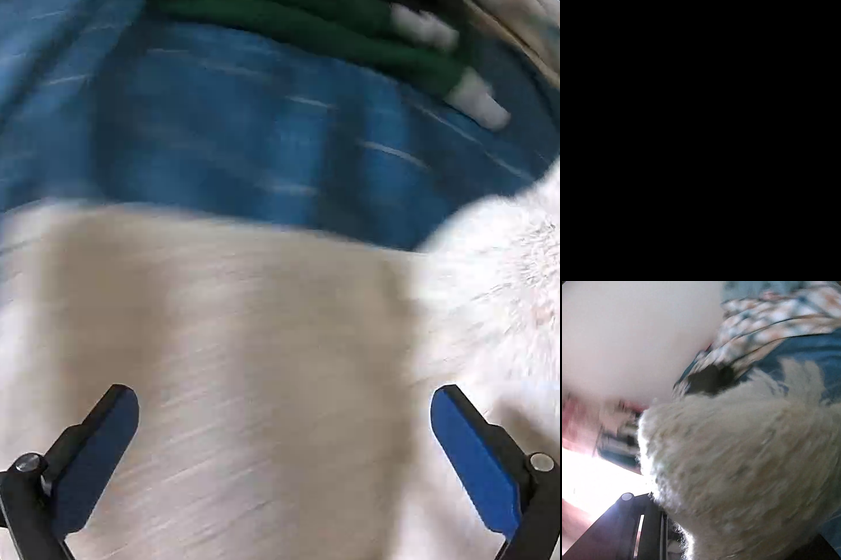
### Looking at this photo, is point (59, 124) or point (425, 131) farther from where the picture was taken? Return JSON.
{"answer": "point (425, 131)"}

### Looking at this photo, is point (233, 68) or point (36, 171) farther from where the picture was taken? Return JSON.
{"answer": "point (233, 68)"}

### Looking at this photo, is point (79, 451) or the blue bed cover at (223, 134) farther from where the picture was taken? Return JSON.
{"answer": "blue bed cover at (223, 134)"}

### is point (142, 102) closer than 0.08 meters to the camera
Return JSON.
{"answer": false}

